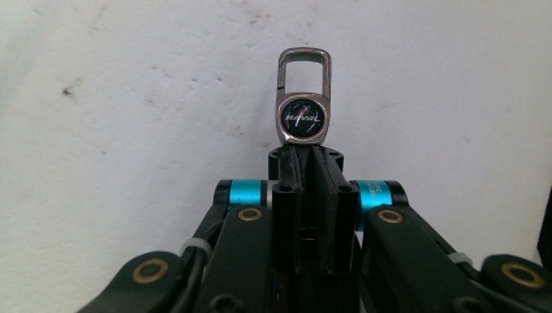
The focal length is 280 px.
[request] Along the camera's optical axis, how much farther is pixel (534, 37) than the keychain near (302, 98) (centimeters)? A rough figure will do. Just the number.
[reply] 4
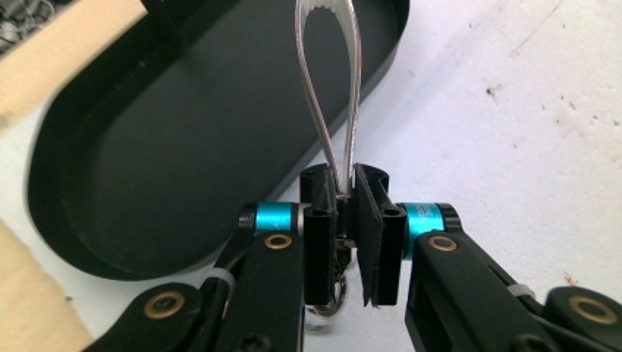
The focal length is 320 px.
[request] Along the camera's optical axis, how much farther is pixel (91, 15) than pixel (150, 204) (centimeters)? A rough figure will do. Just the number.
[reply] 7
